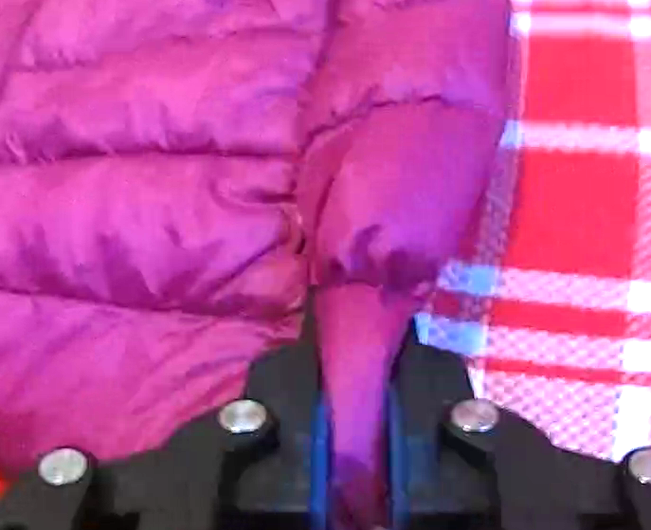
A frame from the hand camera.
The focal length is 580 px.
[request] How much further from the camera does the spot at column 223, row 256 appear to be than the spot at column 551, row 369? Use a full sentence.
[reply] Depth-wise, the spot at column 223, row 256 exceeds the spot at column 551, row 369 by 2.1 centimeters.
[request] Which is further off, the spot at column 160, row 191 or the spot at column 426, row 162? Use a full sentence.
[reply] Between the spot at column 160, row 191 and the spot at column 426, row 162, the one lying at greater depth is the spot at column 160, row 191.
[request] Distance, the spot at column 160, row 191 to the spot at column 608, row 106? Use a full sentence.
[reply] Taking depth into account, the spot at column 160, row 191 and the spot at column 608, row 106 are 12.2 centimeters apart.
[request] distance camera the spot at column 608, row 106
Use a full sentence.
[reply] From the lens, the spot at column 608, row 106 is about 13.9 centimeters away.
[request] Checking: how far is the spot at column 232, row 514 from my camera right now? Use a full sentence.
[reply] The estimated depth of the spot at column 232, row 514 from the camera is 7.5 centimeters.
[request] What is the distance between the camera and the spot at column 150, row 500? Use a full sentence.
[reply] The picture puts the spot at column 150, row 500 at a depth of 7.5 centimeters.
